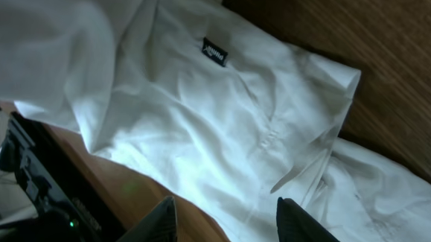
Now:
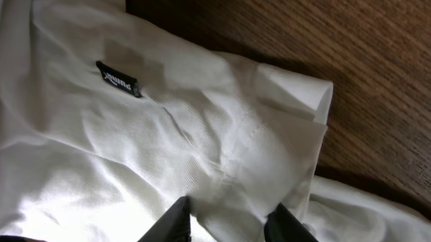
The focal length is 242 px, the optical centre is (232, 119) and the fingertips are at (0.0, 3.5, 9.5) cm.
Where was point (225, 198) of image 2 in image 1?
[269, 147]
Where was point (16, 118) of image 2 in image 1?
[132, 70]
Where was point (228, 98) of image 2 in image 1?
[287, 74]
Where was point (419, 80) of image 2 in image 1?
[420, 76]
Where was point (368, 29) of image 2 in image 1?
[390, 38]
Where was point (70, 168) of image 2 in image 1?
[156, 113]
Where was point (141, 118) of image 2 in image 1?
[220, 81]
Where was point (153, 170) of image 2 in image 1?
[223, 119]
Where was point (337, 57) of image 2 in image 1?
[366, 55]
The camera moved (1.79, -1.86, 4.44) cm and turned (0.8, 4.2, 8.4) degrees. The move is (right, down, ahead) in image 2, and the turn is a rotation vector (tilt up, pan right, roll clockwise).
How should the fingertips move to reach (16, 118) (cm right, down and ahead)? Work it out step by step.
Match in image 1: (132, 70)
Lens distortion: small
With the camera's turn undone = (132, 70) rotated by (-0.8, -4.2, -8.4) degrees = (105, 89)
Disparity in x = 105 - 16 = 89 px
Pixels from centre = 105 - 232 = -127 px
Depth = (focal length · move right - pixels from centre · move ahead) / disparity = (242 · 1.79 - (-127) · 4.44) / 89 = (433.18 - (-563.88)) / 89 = 997.06 / 89 = 11.2 cm
Right of the camera = (x - centre x) · depth / focal length = (16 - 232) · 11.2 / 242 = -10.0 cm
Down from the camera = (y - centre y) · depth / focal length = (118 - 119) · 11.2 / 242 = 0.0 cm
Offset = (right, down, depth) - fingertips = (-10.0, 0.0, 11.2) - (0.0, 3.5, 9.5) = (-10.0, -3.5, 1.7) cm
Between the fingers? no
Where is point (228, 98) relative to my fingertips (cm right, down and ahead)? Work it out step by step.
Match in image 1: (287, 74)
Lens distortion: small
With the camera's turn undone = (287, 74) rotated by (-0.8, -4.2, -8.4) degrees = (262, 72)
Disparity in x = 262 - 228 = 34 px
Pixels from centre = 262 - 232 = 30 px
Depth = (focal length · move right - pixels from centre · move ahead) / disparity = (242 · 1.79 - 30 · 4.44) / 34 = (433.18 - 133.2) / 34 = 299.98 / 34 = 8.8 cm
Right of the camera = (x - centre x) · depth / focal length = (228 - 232) · 8.8 / 242 = -0.1 cm
Down from the camera = (y - centre y) · depth / focal length = (98 - 119) · 8.8 / 242 = -0.8 cm
Offset = (right, down, depth) - fingertips = (-0.1, -0.8, 8.8) - (0.0, 3.5, 9.5) = (-0.1, -4.3, -0.7) cm
Between the fingers? no
